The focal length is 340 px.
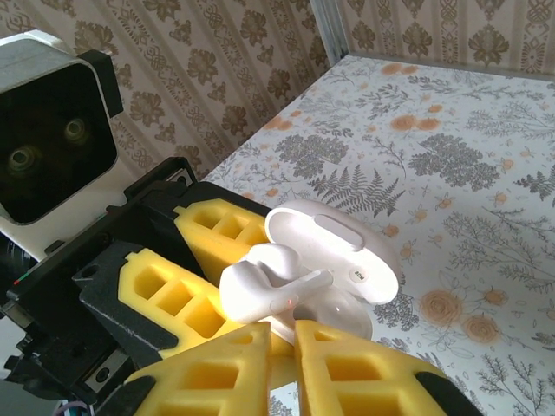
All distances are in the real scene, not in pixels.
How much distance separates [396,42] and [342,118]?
0.24m

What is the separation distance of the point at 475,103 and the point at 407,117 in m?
0.10

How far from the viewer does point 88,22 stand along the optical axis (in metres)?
0.55

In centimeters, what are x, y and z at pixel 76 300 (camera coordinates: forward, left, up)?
(12.2, 7.4, -3.4)

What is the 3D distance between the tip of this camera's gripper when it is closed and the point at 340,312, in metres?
0.02

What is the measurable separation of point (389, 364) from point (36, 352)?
0.12 meters

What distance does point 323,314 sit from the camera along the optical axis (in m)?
0.10

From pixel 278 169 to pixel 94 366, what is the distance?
0.51 meters

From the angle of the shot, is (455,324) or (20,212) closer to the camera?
(20,212)

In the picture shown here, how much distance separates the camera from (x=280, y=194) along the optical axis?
57.9cm

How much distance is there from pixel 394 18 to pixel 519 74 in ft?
0.88

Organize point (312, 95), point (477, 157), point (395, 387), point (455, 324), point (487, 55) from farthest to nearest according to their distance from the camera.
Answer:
1. point (312, 95)
2. point (487, 55)
3. point (477, 157)
4. point (455, 324)
5. point (395, 387)

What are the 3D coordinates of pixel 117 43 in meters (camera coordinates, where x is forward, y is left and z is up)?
(0.585, 0.284, 0.286)

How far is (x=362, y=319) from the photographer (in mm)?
102

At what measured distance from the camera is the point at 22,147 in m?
0.10

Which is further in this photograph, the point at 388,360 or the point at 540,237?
the point at 540,237

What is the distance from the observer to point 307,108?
2.347ft

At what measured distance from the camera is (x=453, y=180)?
18.06 inches

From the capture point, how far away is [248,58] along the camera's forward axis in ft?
2.42

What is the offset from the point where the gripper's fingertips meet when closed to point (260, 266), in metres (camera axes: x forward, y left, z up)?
(0.001, 0.007, 0.019)

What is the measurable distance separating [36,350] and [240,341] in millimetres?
88

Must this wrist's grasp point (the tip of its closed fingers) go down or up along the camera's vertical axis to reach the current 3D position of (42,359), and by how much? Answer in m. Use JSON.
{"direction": "down", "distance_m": 0.017}

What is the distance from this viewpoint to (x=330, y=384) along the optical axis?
0.06 m

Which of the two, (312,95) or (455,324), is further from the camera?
(312,95)

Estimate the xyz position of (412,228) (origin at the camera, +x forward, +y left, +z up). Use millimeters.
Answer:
(438, -172, -27)

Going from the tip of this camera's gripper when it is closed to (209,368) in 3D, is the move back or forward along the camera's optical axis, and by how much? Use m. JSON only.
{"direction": "back", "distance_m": 0.021}

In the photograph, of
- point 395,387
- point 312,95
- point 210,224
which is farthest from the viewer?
point 312,95
